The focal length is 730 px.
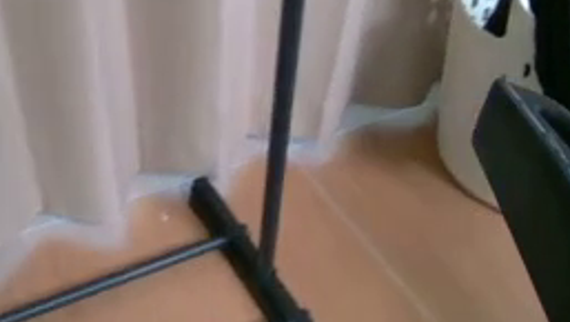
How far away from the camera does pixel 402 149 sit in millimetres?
1254

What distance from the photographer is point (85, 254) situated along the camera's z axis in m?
1.02

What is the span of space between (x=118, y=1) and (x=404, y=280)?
1.780ft

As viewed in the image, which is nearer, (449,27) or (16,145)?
(16,145)

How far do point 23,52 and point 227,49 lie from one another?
27.0 cm

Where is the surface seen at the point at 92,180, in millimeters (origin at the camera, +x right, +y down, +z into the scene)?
(-262, 26, 962)

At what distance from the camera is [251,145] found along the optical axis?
1198 mm

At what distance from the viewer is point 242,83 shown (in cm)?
107.7

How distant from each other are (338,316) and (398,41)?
1.472 ft

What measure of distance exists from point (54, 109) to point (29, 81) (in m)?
0.05

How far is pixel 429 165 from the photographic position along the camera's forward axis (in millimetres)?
1231

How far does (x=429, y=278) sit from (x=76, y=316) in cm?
48.5

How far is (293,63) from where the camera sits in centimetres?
74.6

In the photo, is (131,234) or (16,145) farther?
(131,234)

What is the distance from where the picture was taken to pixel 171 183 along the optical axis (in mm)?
1116

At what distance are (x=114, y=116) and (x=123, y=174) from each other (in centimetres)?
11.9

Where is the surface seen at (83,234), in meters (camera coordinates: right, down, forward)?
(-0.297, 0.107, 1.041)

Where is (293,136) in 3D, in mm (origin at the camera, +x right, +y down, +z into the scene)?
(10, -42, 1190)

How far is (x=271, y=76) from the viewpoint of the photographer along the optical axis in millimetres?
1123

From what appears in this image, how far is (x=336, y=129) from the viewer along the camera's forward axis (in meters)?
1.21
